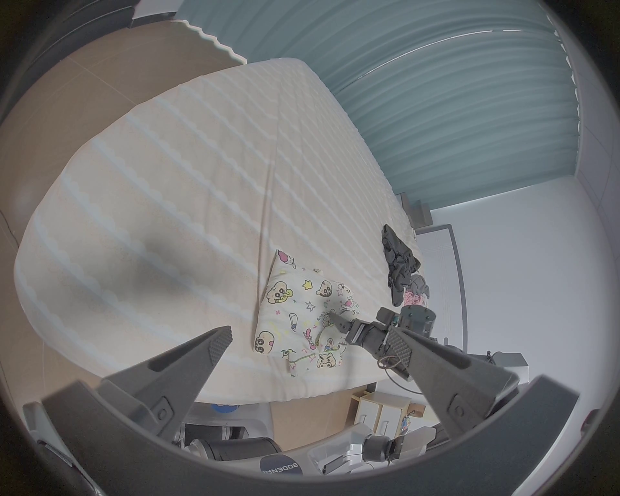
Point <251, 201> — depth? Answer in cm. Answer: 32.2
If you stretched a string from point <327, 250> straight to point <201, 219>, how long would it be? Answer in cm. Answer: 33.3
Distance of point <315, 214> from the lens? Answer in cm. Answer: 47.0
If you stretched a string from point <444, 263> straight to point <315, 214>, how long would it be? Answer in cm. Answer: 164.1
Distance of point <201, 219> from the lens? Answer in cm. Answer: 24.5
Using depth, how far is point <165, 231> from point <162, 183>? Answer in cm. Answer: 7.9
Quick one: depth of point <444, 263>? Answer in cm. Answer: 139.3
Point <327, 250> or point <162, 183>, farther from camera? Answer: point <327, 250>
